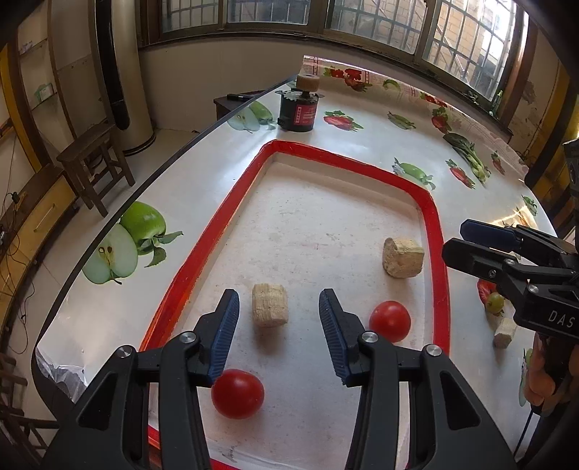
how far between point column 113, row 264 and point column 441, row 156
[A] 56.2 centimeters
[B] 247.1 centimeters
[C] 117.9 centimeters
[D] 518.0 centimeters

A

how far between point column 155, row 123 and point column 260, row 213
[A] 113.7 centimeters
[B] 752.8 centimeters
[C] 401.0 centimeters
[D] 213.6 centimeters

D

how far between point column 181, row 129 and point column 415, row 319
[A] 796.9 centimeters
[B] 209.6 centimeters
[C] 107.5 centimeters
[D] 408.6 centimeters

B

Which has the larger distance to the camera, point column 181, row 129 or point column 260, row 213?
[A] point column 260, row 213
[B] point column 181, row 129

B

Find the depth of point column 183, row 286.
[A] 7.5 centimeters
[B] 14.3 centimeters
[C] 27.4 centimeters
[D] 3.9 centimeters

B

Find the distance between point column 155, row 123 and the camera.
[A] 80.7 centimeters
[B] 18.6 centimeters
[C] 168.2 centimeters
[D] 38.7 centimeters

C

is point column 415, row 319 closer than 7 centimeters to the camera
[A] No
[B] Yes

A

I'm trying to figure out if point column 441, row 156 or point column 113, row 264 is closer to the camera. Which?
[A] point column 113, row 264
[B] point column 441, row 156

A

